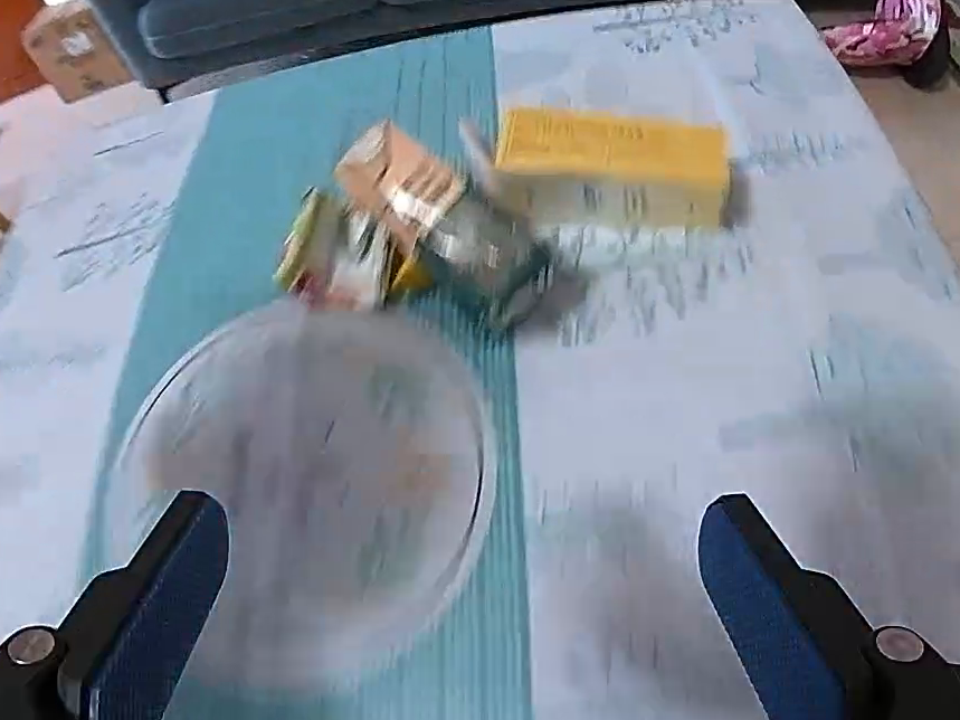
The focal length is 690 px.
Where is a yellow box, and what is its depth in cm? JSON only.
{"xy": [566, 167], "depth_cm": 33.9}
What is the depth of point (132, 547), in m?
0.33
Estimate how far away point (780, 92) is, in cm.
40.3
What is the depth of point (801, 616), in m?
0.09
